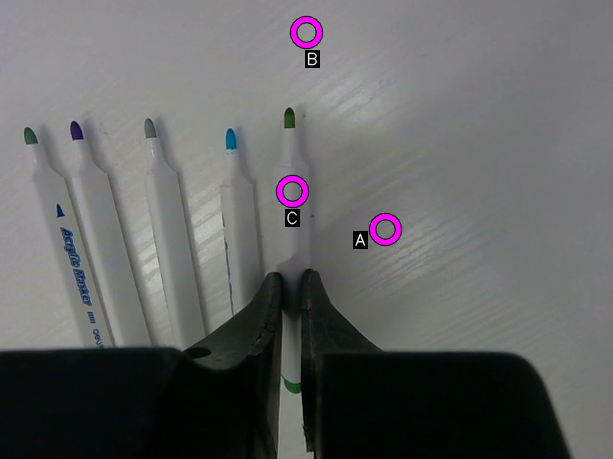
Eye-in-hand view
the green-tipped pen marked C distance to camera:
0.146 meters.
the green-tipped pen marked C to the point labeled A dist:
0.040 meters.
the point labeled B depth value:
0.136 meters.
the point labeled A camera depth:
0.150 meters.
